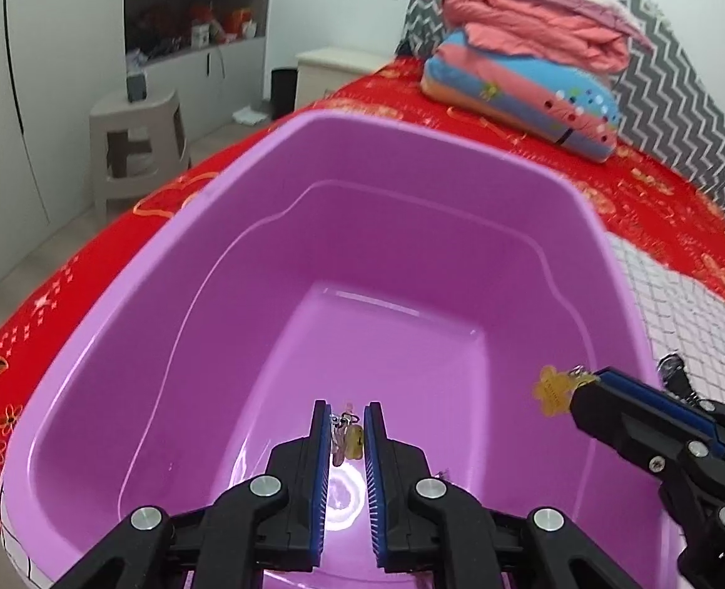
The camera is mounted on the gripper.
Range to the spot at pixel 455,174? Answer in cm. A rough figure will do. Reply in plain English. Relative to the camera, the spot at pixel 455,174 sits at a depth of 32 cm.
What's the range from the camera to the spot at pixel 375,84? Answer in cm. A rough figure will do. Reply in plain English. Measured from the camera, the spot at pixel 375,84 is 112 cm away.
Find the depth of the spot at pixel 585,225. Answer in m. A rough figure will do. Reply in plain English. Measured from the camera, the spot at pixel 585,225 is 0.25 m away.
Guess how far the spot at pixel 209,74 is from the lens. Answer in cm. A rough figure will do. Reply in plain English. The estimated depth of the spot at pixel 209,74 from the camera is 160 cm.
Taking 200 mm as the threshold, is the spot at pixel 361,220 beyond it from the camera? Yes
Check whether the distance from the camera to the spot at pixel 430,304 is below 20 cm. No
